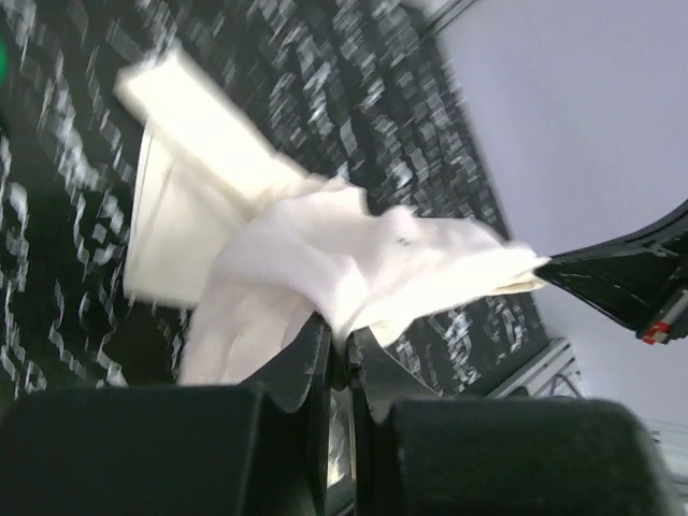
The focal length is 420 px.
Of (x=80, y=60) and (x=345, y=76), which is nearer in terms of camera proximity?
(x=80, y=60)

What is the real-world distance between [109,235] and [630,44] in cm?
82.3

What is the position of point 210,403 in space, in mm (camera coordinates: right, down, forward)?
(-11, 11, 33)

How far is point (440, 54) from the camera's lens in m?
0.868

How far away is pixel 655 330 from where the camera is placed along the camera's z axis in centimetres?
30.1

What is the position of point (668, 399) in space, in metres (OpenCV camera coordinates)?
(0.595, 0.253, 0.764)

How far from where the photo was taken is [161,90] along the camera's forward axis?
469mm

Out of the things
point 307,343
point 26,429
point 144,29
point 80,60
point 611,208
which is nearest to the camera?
point 26,429

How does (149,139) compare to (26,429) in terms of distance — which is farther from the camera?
(149,139)

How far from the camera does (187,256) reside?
17.08 inches

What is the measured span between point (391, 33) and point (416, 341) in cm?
57.0

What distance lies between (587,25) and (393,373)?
0.870 metres

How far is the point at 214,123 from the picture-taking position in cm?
49.6

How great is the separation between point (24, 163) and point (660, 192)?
88.1 centimetres

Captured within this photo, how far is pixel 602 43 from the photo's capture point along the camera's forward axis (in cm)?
71.0

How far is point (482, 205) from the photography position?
81.0 cm

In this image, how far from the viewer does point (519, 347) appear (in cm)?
76.4
